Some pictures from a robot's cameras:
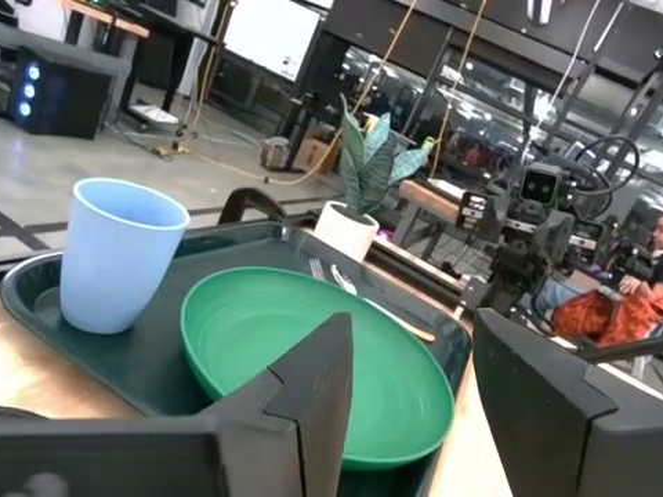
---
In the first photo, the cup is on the left.
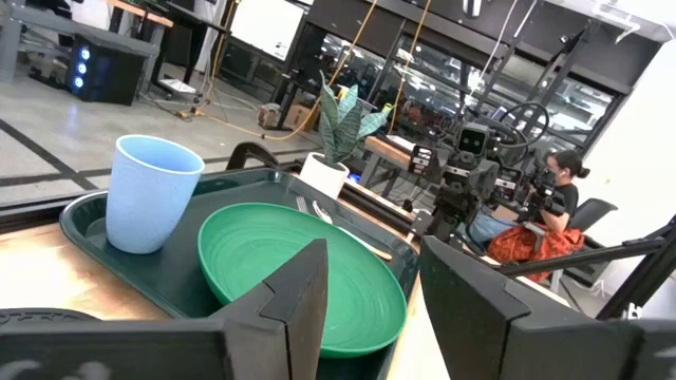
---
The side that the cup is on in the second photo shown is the left.
